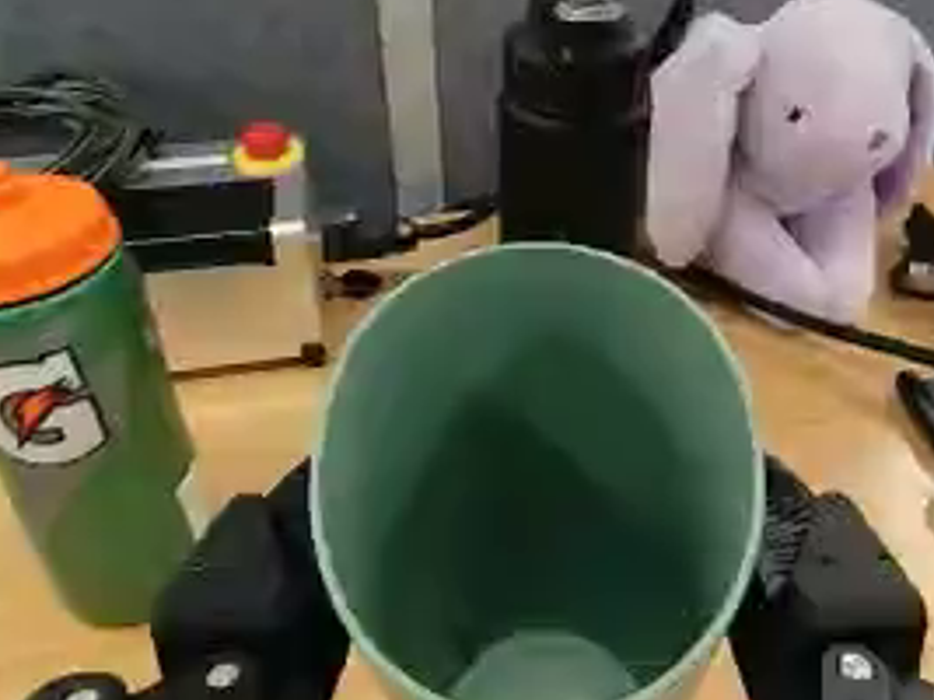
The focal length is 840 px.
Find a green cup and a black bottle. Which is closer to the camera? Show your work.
Green cup: at (540, 456), depth ≈ 19.3 cm
Black bottle: at (578, 61), depth ≈ 34.4 cm
Comparison: 19.3 < 34.4
Closer to the camera: green cup
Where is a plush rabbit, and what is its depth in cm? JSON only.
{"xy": [799, 124], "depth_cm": 50.3}
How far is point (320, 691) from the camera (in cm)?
14.3
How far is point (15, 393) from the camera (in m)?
0.299
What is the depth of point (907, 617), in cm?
12.7
